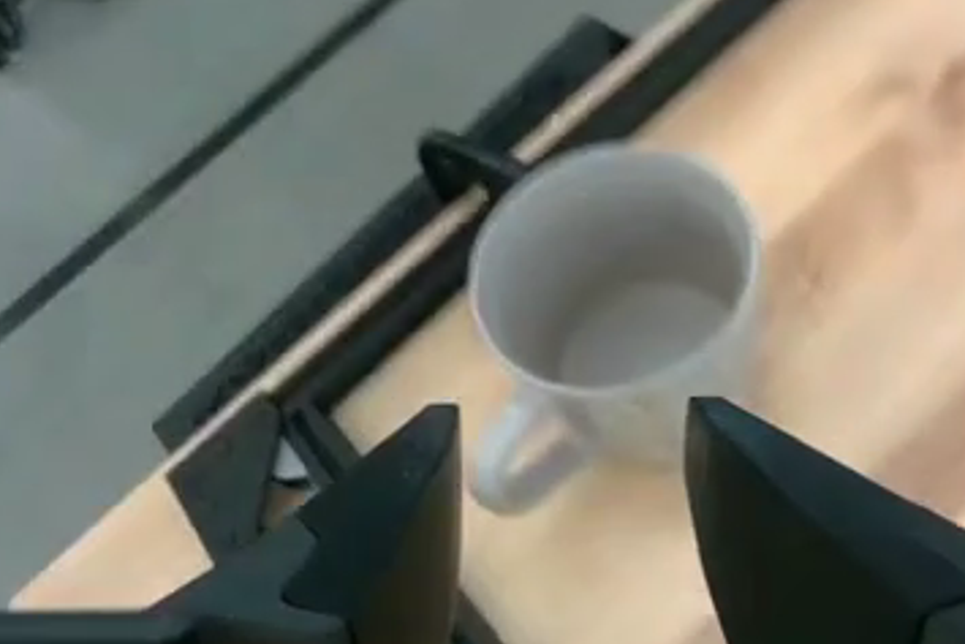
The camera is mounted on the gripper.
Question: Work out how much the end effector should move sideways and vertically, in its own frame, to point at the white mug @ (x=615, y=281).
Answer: Right: 4.6 centimeters and down: 7.7 centimeters.

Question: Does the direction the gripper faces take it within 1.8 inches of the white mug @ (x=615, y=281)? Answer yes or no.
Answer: No.

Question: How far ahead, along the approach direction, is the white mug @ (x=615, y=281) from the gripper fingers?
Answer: 27.6 centimeters.

